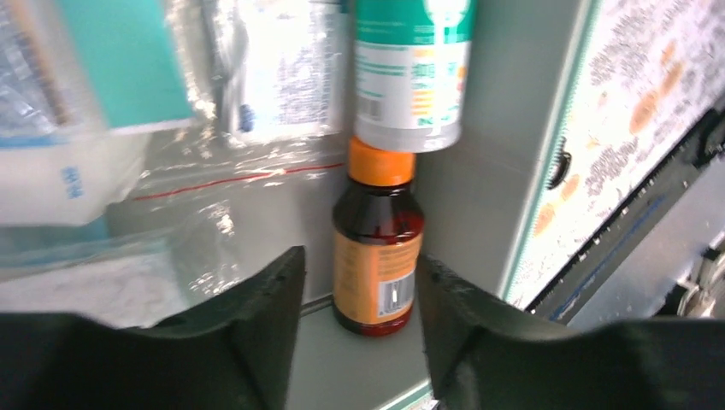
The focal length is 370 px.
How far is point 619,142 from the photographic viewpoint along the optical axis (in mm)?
351

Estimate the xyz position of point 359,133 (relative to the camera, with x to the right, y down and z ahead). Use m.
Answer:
(-0.002, -0.030, 0.148)

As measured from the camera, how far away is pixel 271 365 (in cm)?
9.2

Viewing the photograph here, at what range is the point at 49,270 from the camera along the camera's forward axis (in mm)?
109

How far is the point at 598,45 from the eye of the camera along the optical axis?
0.262 metres

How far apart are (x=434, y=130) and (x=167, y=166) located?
0.097m

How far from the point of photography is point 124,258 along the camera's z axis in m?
0.116

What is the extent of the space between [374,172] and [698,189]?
636 millimetres

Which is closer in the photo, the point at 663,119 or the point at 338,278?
the point at 338,278

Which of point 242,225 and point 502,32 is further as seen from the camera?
point 242,225

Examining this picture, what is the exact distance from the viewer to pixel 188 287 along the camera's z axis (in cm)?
16.0

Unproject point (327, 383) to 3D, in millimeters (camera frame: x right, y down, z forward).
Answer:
(-16, 78, 164)

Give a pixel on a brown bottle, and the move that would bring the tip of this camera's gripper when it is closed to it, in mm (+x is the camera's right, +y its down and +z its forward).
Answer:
(376,256), offset (8, 3, 17)

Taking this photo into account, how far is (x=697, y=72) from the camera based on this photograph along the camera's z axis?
370 mm

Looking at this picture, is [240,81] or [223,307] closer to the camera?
[223,307]

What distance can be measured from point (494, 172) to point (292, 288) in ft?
0.299

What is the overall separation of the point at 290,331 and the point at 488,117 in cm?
10.8

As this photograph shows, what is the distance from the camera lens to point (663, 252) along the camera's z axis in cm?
61.1
